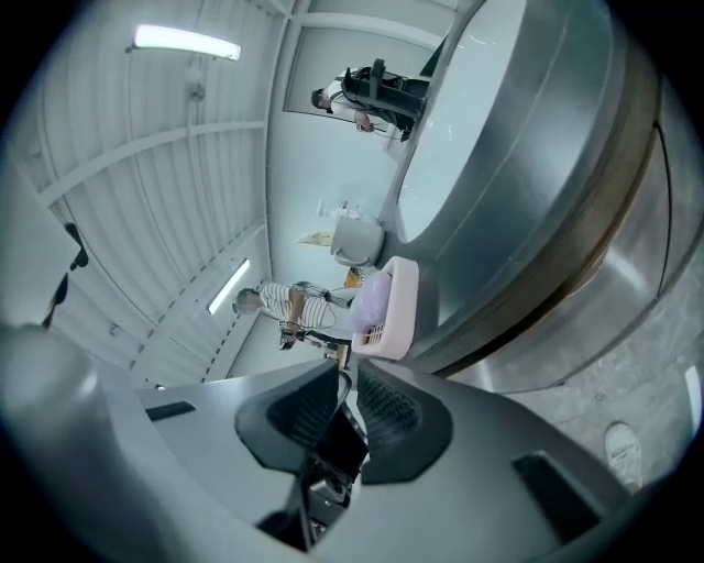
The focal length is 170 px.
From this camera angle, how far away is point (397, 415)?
6.6cm

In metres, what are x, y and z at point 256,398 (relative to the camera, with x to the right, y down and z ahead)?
(-0.041, 0.048, 0.055)

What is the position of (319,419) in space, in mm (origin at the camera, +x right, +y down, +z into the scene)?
(-21, 83, 84)

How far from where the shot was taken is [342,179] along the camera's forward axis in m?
2.43

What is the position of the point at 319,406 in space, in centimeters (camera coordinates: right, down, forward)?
(-2.1, 7.3, 8.5)

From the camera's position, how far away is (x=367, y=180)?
2.38 metres

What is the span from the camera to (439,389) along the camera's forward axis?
6.2cm

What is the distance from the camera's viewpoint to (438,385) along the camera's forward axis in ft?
0.21

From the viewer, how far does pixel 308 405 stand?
0.247 feet

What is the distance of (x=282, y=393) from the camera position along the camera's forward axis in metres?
0.06

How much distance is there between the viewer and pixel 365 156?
2117 mm

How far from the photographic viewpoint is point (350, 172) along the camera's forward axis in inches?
91.47
